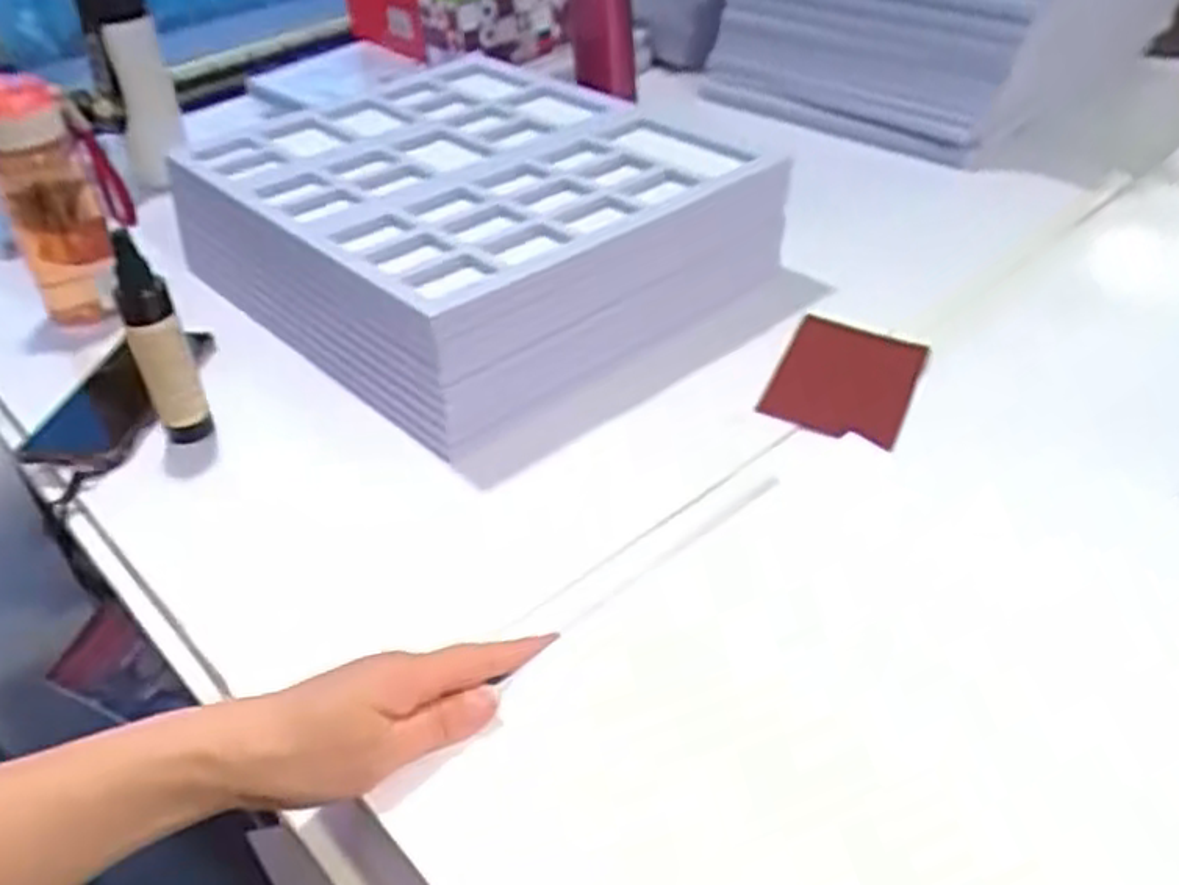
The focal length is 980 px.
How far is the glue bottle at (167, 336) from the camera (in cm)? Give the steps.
Endpoints: (113, 230), (198, 441)
Actual size ≈ 15.1 cm
Size in pixels = √((198 - 113)² + (441 - 230)²) = 227 px
Distance = focal length × actual size / size in pixels = 980 × 15.1 / 227 = 65.2 cm
